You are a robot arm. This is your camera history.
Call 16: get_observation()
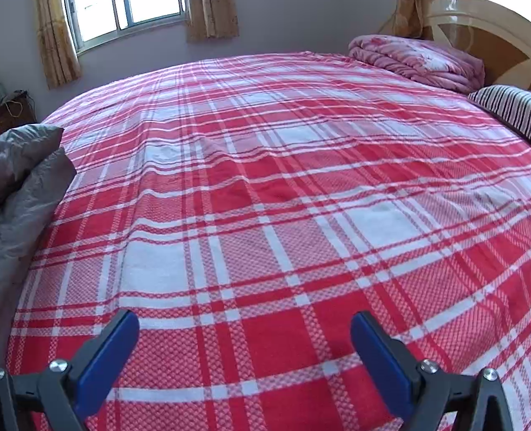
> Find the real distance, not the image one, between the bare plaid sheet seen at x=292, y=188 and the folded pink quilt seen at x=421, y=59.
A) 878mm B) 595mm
A
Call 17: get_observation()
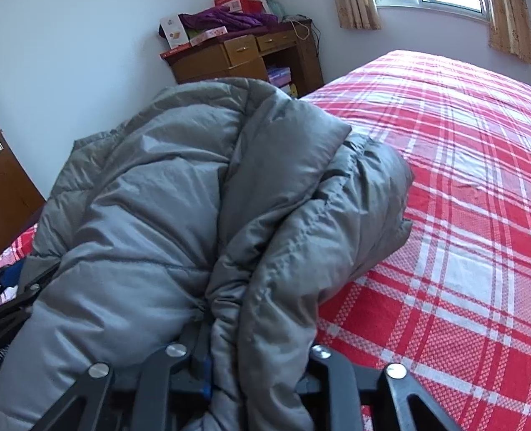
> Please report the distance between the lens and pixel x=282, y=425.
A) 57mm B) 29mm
A
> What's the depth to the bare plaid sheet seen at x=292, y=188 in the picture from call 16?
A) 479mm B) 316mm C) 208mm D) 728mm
C
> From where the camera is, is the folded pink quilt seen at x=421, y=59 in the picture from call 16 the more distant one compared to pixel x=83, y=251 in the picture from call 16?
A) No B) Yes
B
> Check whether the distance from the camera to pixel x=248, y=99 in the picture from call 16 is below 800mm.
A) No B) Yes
B
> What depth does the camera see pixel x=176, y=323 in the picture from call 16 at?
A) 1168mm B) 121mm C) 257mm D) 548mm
B
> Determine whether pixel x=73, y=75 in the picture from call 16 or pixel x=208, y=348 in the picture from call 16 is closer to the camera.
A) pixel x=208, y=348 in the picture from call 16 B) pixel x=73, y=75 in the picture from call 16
A
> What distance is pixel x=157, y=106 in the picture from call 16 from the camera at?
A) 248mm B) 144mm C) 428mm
C
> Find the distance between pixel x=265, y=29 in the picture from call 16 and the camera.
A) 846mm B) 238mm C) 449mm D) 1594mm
D
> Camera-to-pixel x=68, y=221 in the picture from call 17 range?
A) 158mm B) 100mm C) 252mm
A
